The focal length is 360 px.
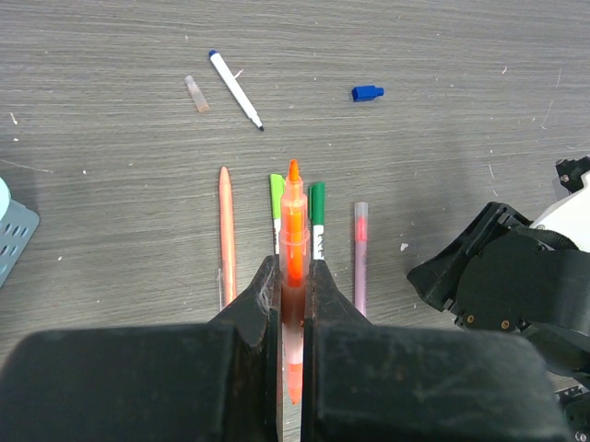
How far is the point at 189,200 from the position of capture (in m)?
0.320

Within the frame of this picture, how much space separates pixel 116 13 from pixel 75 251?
0.704 feet

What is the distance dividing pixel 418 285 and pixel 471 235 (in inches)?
2.93

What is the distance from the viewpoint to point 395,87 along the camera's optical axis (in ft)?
1.306

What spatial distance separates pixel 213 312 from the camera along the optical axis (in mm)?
315

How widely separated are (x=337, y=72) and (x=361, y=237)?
17.6 cm

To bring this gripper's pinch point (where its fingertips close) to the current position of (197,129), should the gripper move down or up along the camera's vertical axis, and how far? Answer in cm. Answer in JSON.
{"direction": "up", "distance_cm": 10.2}

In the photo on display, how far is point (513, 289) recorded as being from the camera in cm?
21.4

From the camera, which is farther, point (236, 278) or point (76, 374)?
point (236, 278)

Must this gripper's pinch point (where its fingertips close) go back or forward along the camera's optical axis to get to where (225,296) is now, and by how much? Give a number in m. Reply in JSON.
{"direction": "forward", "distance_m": 0.166}

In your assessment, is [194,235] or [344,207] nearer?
[194,235]

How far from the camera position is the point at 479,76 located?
43.6 centimetres

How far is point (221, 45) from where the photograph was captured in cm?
34.5

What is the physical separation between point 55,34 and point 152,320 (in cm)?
25.7

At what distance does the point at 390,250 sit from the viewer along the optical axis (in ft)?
1.224

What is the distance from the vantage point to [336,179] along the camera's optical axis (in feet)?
1.195

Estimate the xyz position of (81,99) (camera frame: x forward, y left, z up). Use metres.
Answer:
(0.304, 0.182, 0.104)

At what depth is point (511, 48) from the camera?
18.00 inches

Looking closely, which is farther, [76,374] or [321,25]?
[321,25]

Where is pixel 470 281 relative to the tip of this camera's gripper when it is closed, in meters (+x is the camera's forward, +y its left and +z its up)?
(0.099, -0.123, -0.024)

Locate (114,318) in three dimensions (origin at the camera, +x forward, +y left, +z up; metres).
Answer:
(0.292, 0.148, -0.078)

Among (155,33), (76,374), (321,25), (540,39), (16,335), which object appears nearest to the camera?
(76,374)

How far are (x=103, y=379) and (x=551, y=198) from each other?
0.538 m

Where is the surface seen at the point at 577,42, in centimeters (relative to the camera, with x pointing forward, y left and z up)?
(49.5, -39.0, 24.9)

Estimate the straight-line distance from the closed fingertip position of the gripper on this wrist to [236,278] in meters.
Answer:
0.184

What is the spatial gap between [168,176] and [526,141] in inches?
16.78

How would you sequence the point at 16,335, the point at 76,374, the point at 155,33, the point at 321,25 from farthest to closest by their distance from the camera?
the point at 321,25 → the point at 155,33 → the point at 16,335 → the point at 76,374
